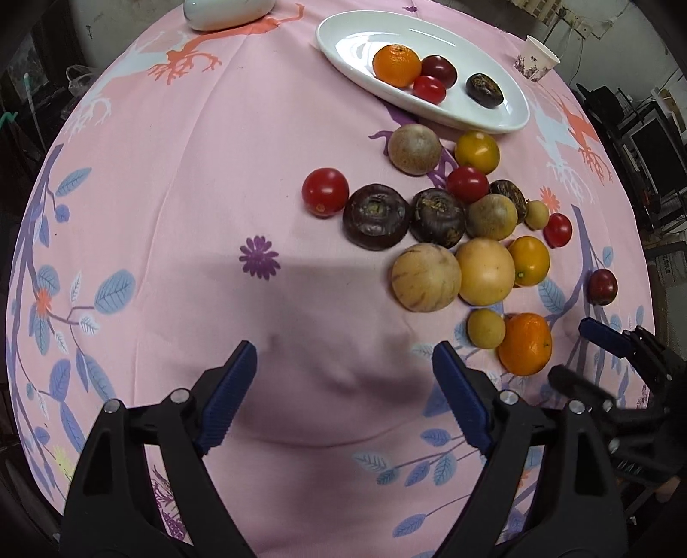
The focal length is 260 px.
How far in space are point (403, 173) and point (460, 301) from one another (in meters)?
0.102

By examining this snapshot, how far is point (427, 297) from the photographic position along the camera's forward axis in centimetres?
13.8

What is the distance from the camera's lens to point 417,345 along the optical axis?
154 millimetres

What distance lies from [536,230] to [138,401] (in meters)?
0.344

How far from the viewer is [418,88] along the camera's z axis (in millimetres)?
189

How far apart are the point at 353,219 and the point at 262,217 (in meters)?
0.058

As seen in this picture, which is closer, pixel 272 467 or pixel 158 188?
pixel 272 467

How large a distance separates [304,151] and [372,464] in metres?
0.216

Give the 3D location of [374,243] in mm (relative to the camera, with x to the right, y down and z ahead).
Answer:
(18, -18, 155)

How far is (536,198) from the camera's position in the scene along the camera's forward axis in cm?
20.7

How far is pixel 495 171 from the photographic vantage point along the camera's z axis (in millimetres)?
205

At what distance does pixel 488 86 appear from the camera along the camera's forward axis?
0.665ft

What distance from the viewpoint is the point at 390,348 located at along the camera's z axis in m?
0.152

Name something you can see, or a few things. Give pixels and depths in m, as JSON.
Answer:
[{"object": "mandarin", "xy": [526, 343], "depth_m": 0.139}, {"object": "small tan longan", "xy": [485, 327], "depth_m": 0.147}]

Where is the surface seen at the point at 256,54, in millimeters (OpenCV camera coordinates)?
(-94, -238, 201)

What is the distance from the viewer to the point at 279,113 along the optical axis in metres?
0.183

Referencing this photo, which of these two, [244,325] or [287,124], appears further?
[287,124]
